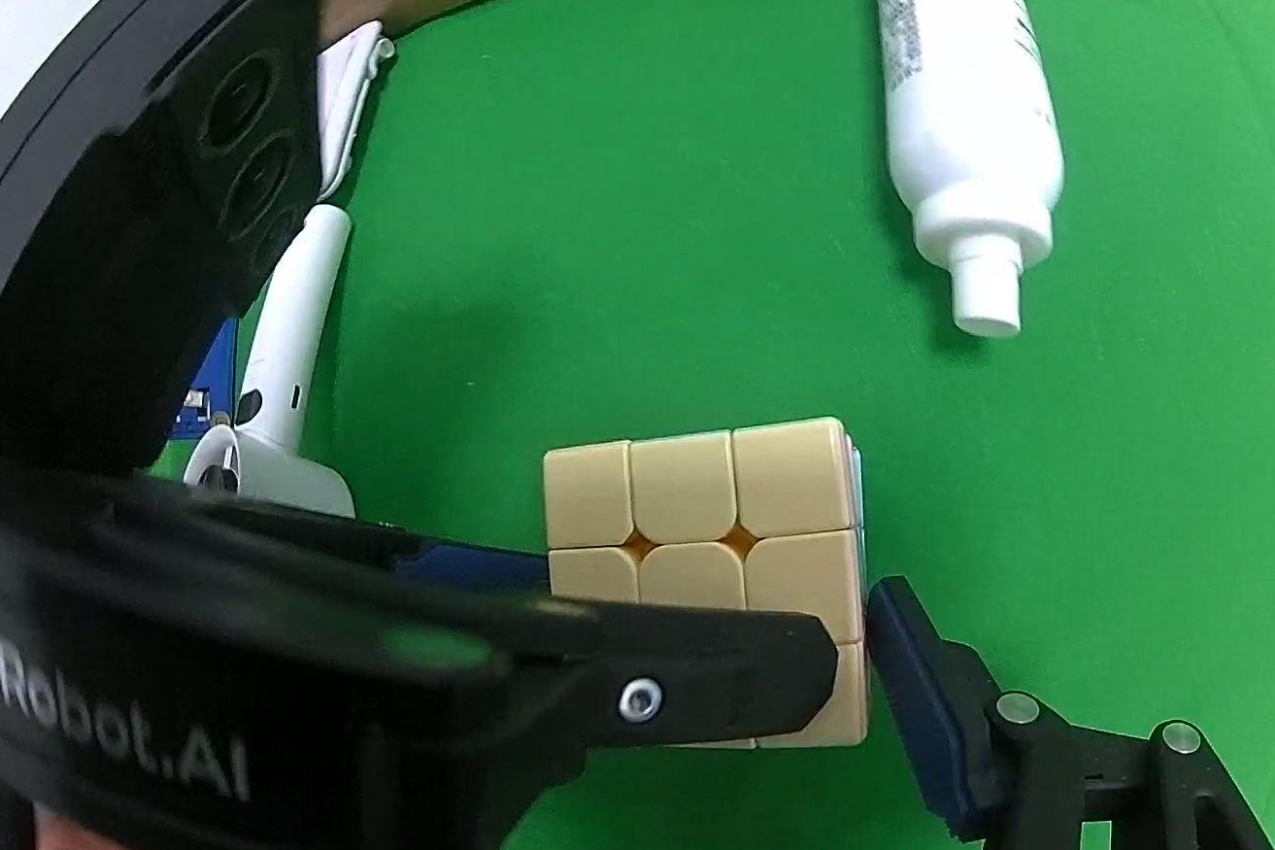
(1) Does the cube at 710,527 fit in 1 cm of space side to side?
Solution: nope
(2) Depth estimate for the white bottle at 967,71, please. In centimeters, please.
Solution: 12.1 cm
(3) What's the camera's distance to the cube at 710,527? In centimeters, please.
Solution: 11.2 cm
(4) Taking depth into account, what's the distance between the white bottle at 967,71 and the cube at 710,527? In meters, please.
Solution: 0.125 m
